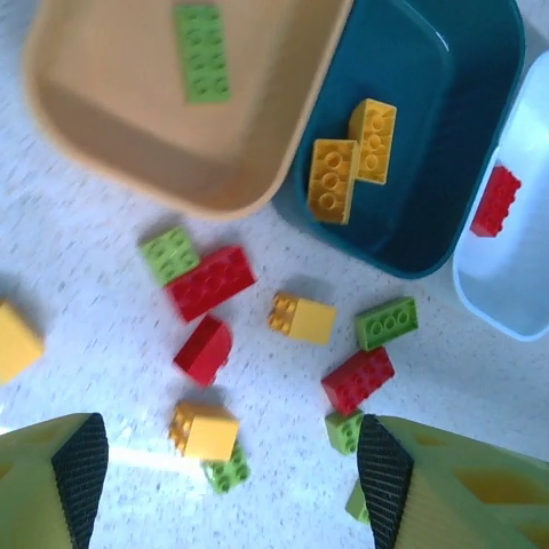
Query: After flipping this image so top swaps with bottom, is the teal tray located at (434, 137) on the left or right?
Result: right
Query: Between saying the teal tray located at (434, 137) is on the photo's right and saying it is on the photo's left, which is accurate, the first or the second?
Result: the first
